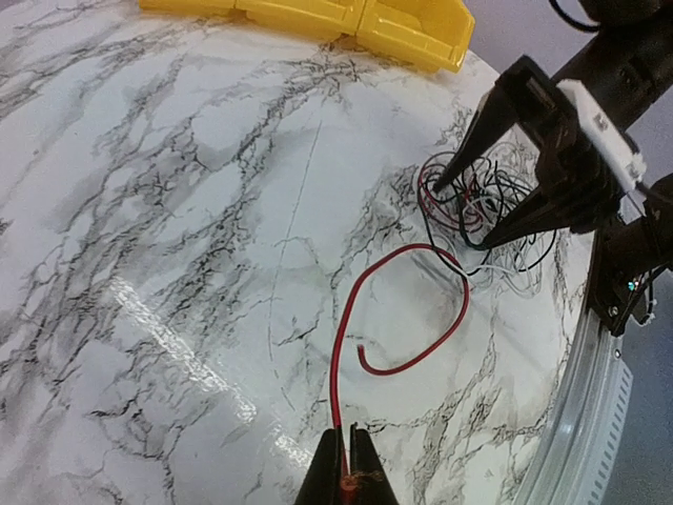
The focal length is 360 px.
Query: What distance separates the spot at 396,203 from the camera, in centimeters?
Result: The depth is 26.0 cm.
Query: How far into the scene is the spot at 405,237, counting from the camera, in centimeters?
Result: Roughly 25.0 cm from the viewpoint.
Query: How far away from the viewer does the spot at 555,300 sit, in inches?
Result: About 11.1 in.
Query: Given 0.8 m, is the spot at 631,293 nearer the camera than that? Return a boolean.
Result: true
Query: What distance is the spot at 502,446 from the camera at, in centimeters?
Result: I'd say 20.9 cm.
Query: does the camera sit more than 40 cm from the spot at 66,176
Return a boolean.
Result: false
